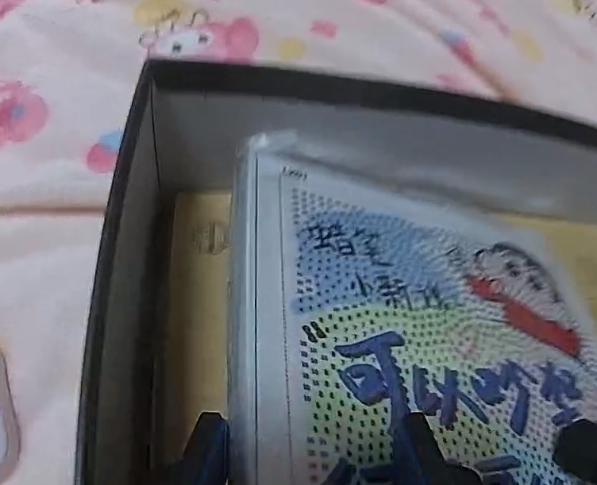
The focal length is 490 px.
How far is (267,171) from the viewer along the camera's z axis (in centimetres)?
16.8

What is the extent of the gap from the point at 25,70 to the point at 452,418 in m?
0.313

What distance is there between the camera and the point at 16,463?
16.5cm

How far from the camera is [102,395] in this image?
4.34 inches

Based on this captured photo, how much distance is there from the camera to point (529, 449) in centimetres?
13.2

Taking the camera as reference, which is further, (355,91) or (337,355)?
(355,91)

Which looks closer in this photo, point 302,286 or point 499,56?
point 302,286

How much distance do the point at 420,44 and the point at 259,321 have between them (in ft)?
0.938

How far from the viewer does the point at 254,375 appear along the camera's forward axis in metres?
0.120

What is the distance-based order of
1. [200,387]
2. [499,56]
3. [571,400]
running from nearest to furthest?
[571,400] < [200,387] < [499,56]

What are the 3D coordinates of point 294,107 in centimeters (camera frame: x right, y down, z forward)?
(-0.1, -5.4, 18.9)

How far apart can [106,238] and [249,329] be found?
0.048 metres

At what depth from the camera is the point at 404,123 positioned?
19.8 cm

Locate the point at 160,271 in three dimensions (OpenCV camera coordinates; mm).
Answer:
(-58, 12, 200)

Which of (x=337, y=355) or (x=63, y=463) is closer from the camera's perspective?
(x=337, y=355)

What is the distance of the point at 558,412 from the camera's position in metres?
0.147

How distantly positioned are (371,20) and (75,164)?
0.776ft

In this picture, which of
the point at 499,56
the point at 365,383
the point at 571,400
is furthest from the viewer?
the point at 499,56

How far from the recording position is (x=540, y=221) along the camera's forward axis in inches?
10.27

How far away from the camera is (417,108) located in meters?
0.192

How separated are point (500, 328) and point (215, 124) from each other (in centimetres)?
13.5

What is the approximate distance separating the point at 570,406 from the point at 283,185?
13.1 cm

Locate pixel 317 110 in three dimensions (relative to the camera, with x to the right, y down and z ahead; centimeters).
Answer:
(0.7, -5.3, 19.0)
